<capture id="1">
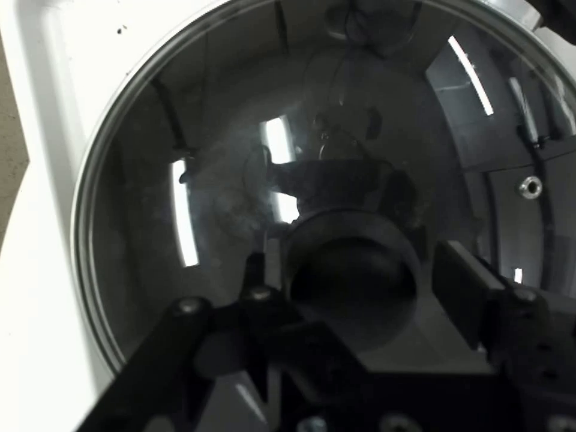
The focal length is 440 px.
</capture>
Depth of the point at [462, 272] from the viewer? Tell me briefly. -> Roughly 0.148 m.
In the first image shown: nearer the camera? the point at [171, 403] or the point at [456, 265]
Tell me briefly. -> The point at [171, 403], by the look of it.
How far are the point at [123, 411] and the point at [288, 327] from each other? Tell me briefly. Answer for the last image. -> Just about 0.038 m.
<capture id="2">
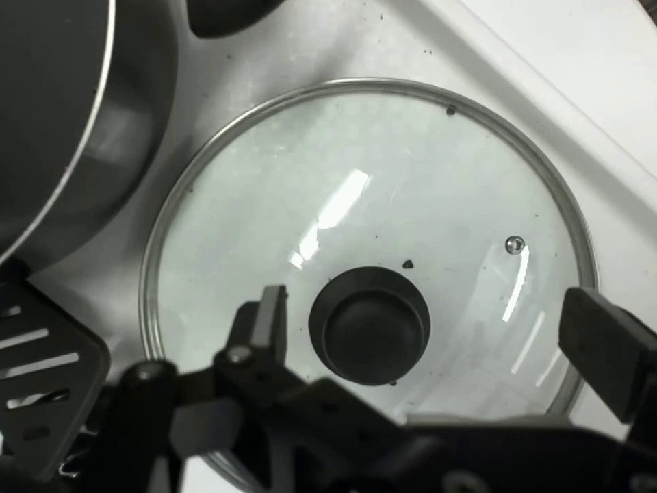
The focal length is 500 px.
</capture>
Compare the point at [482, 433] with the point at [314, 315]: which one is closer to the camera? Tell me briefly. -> The nearer one is the point at [482, 433].
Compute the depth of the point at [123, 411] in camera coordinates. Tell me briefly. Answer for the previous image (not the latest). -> That's 0.081 m.
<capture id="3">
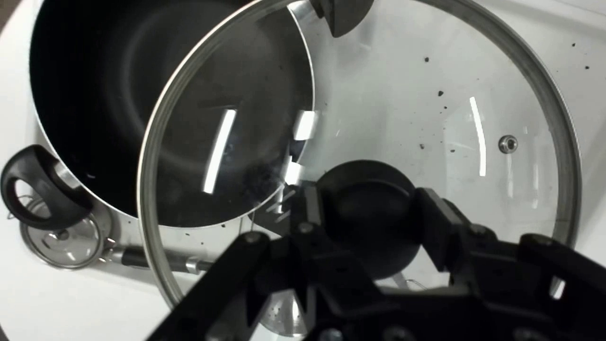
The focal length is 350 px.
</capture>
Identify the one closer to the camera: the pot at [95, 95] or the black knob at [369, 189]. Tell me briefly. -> The black knob is in front.
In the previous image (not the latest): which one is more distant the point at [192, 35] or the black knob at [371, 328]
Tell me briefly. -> The point at [192, 35] is the more distant one.
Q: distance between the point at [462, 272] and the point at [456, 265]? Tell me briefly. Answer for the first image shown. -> Looks like 0.005 m.
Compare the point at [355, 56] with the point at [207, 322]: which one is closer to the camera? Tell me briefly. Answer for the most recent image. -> The point at [207, 322] is nearer.
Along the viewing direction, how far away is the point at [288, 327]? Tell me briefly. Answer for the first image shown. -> It's 0.101 m away.
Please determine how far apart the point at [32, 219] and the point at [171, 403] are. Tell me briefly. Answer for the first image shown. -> roughly 0.317 m
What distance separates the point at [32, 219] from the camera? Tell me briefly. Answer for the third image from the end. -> Approximately 0.344 m.
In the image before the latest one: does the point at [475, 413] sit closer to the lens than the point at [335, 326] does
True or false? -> False.
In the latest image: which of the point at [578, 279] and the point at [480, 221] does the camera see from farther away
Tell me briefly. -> Looks like the point at [480, 221].
